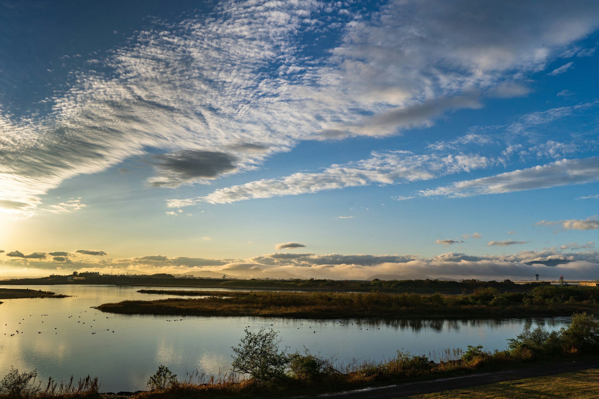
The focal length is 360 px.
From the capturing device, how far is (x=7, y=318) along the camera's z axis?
62.4m

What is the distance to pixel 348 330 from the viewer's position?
5166 cm

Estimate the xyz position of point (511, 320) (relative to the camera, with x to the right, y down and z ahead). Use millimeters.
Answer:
(38646, 22073, 65125)

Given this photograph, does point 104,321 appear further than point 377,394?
Yes

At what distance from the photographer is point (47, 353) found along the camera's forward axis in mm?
36250

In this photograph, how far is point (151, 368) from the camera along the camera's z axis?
3059 centimetres

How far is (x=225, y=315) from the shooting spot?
65500 millimetres

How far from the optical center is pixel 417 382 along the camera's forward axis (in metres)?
21.2

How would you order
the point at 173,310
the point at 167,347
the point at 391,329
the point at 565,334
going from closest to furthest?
the point at 565,334
the point at 167,347
the point at 391,329
the point at 173,310

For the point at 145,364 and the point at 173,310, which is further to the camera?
the point at 173,310

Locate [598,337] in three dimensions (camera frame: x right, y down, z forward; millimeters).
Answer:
(24534, 11304, 29312)

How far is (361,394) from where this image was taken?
18859mm

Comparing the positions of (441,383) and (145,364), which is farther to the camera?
(145,364)

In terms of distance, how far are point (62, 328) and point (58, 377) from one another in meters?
29.1

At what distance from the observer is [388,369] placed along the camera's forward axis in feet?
75.7

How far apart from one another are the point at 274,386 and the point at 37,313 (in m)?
71.5

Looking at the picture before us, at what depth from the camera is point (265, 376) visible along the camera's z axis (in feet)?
69.3

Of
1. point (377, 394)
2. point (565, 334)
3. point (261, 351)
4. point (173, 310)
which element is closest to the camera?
point (377, 394)

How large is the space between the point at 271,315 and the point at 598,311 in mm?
70647

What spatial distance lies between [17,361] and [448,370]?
36978 mm

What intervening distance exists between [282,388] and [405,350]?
21.4 meters

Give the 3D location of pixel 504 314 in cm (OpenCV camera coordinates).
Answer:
(4119, 2314, 7169)

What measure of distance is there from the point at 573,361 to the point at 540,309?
61.8 m
